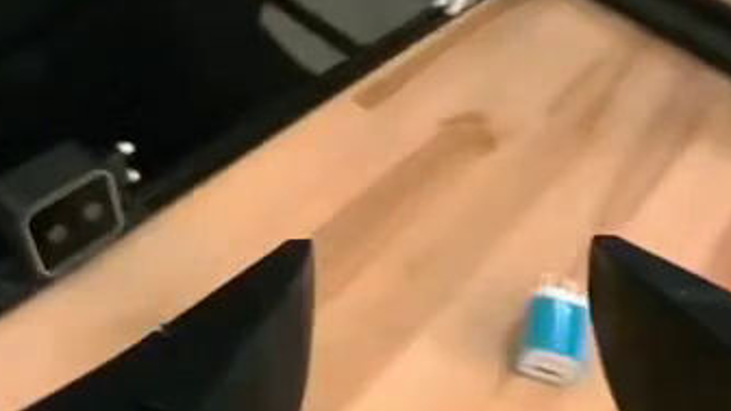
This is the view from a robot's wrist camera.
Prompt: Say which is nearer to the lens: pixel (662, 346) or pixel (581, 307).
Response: Pixel (662, 346)

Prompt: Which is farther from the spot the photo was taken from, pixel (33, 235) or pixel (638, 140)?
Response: Pixel (638, 140)

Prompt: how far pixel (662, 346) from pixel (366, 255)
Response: 29.0 centimetres

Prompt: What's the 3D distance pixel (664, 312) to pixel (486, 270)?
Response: 29.6 centimetres

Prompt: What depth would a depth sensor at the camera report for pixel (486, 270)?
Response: 37.5 centimetres

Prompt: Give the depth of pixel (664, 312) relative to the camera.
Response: 8.1 centimetres

